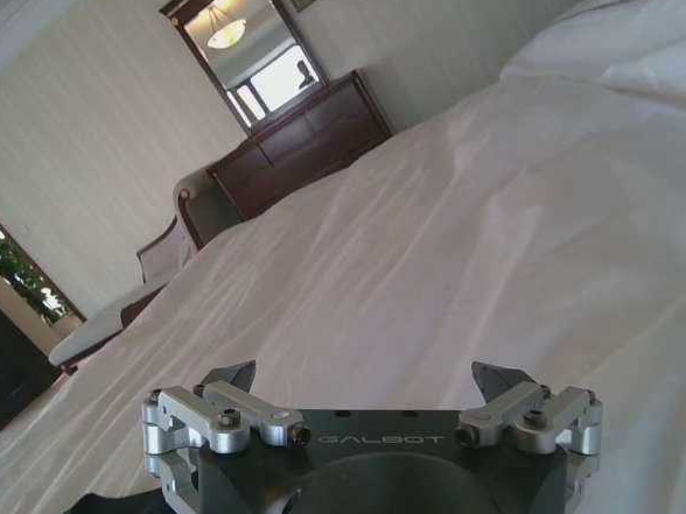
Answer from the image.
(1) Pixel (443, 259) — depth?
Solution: about 45.3 centimeters
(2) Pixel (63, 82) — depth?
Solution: about 337.4 centimeters
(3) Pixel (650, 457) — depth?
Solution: about 18.4 centimeters
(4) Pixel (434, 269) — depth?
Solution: about 44.5 centimeters
